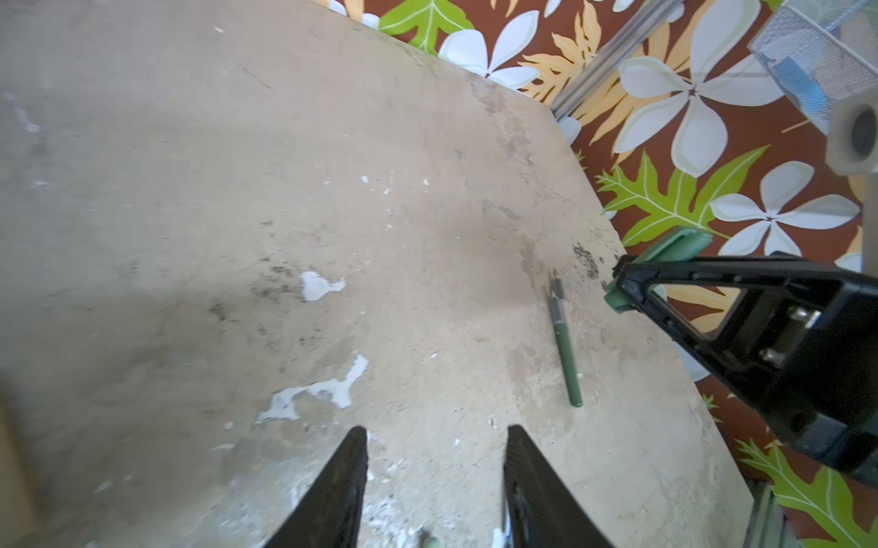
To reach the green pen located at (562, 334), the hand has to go right.
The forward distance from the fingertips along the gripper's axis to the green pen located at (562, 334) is 0.21 m.
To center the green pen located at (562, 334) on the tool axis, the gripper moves 0.14 m right and 0.12 m down.
